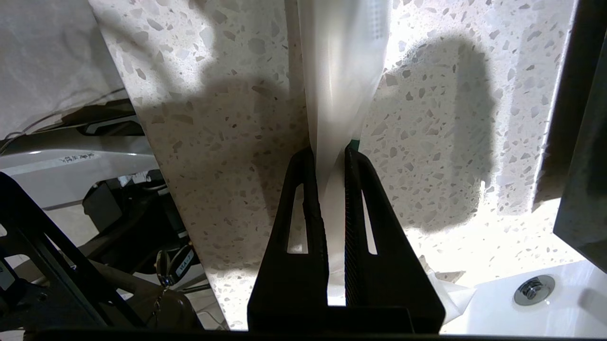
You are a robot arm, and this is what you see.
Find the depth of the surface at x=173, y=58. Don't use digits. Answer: eleven centimetres
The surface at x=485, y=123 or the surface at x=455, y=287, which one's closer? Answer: the surface at x=485, y=123
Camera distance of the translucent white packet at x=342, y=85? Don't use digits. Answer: eleven centimetres
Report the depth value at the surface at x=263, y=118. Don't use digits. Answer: twelve centimetres
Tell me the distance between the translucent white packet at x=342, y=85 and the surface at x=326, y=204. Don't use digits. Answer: five centimetres
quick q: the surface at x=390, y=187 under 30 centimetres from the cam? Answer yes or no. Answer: yes
